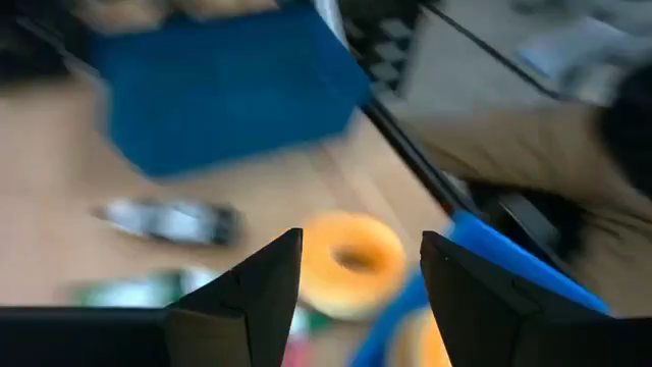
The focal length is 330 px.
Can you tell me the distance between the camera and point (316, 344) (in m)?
0.26

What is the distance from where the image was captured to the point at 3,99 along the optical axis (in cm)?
40.0

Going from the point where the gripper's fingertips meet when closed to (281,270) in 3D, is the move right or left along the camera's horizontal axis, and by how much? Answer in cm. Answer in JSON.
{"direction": "left", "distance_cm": 2.1}

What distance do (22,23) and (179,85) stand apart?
0.552 ft

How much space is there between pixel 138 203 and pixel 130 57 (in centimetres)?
18.5

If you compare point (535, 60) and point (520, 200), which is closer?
point (520, 200)

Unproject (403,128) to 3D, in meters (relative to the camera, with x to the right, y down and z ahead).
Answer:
(0.093, -0.072, 0.412)

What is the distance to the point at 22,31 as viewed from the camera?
369 millimetres

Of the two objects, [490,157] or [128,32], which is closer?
[128,32]

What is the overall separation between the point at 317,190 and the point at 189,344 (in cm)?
31.0

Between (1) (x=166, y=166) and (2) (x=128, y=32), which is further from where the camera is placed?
(2) (x=128, y=32)

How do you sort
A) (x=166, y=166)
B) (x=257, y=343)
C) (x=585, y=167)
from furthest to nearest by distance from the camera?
(x=585, y=167)
(x=166, y=166)
(x=257, y=343)

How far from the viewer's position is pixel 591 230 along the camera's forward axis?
0.59m

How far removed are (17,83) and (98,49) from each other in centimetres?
10.3

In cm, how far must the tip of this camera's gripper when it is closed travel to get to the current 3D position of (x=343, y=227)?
17.1

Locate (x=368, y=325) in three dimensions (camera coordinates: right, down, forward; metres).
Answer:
(0.032, 0.113, 0.268)

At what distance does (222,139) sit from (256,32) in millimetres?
179

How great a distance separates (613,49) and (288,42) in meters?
0.65

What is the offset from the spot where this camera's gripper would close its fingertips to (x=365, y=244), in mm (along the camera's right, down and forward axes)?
(20, 28, 165)

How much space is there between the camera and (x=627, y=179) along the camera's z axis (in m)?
0.55

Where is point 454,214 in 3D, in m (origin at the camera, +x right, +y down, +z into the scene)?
(0.130, 0.028, 0.339)

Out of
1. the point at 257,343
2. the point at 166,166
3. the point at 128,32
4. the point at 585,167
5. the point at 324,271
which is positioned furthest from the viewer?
the point at 585,167

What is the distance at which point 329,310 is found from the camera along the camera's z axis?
0.26m

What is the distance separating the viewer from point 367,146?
395 mm

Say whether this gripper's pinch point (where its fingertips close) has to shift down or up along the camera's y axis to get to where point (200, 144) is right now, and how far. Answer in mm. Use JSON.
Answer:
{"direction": "up", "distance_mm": 60}

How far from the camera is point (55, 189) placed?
1.075 ft

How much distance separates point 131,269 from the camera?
11.15 inches
